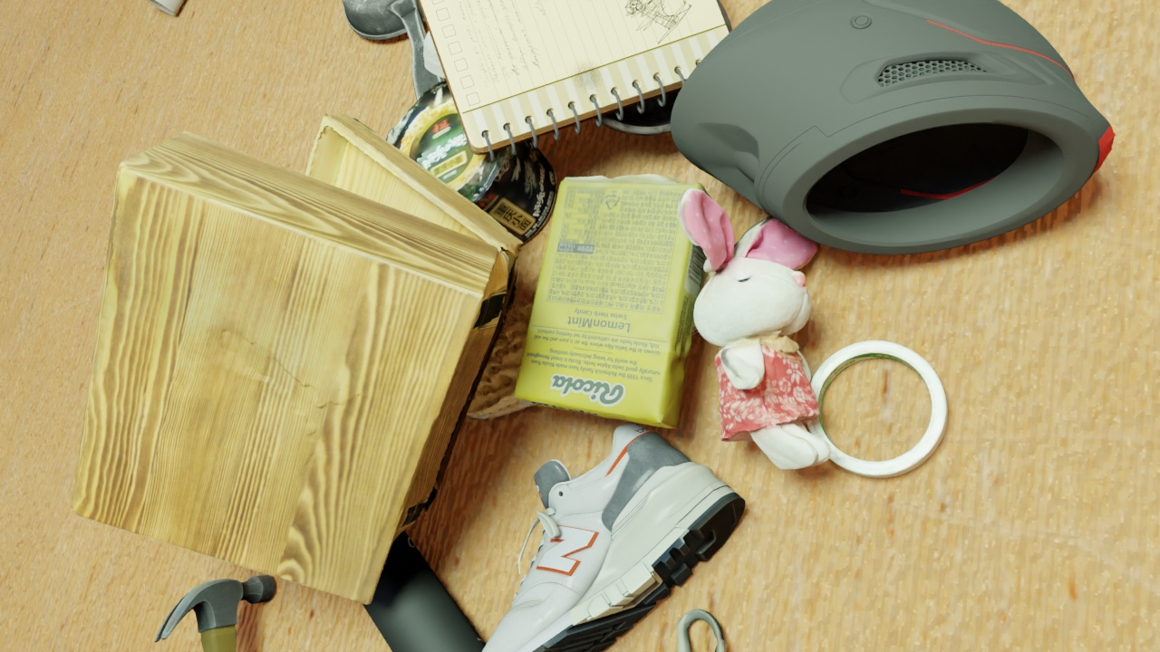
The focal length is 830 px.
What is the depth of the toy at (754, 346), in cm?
57.6
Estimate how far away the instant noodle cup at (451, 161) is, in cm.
74.4
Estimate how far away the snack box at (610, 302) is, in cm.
61.8
